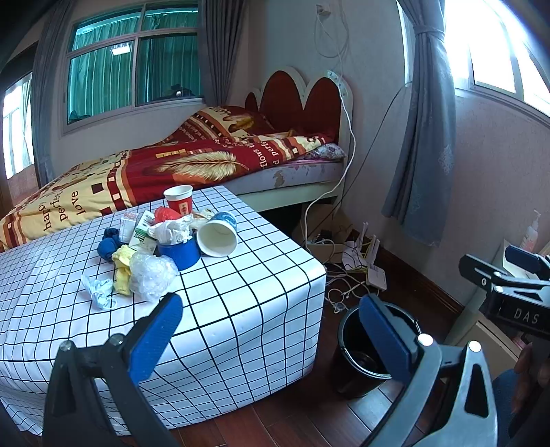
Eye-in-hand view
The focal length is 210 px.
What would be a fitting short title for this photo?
Bedroom with a cluttered checked table
Pixel (386, 237) is how far from the camera (centimeters)?
Roughly 100.4 cm from the viewpoint.
Where along the depth axis is the checked table located at (241, 296), counting from the camera (centimeters)?
29.4 cm from the camera.
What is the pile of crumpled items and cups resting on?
The pile is on a table with a white and black checked cover.
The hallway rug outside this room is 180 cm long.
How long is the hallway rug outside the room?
The hallway rug is 180 cm long.
How much distance separates the camera from the trash located at (165, 241) (centimeters)?
Estimated at 31.8 cm.
does pixel (304, 203) exceed 50 cm in distance from the camera
Yes or no?
Yes
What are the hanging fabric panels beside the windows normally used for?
Blocking light and giving privacy
